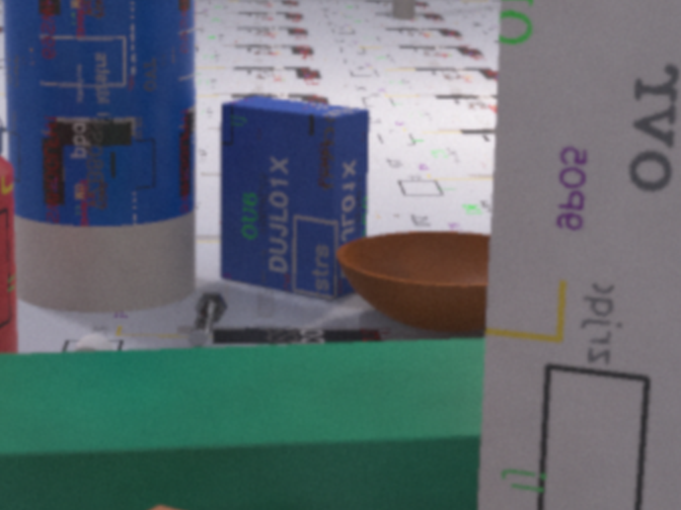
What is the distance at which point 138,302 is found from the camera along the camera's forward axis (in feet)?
2.39

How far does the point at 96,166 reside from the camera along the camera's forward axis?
0.71 metres

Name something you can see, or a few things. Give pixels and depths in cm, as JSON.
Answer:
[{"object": "bolt", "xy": [207, 318], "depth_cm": 68.5}, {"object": "box", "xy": [643, 272], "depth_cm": 38.3}]

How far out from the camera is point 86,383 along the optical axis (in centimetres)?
50.7

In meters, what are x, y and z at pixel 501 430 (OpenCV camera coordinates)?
(0.040, 0.043, 0.403)

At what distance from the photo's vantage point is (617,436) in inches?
15.52

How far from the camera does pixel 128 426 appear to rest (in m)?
0.47

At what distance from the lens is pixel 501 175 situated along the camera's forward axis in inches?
15.29

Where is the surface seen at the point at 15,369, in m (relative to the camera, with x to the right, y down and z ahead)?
(-0.106, 0.037, 0.519)

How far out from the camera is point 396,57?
1614mm

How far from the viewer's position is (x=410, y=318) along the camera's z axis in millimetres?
695
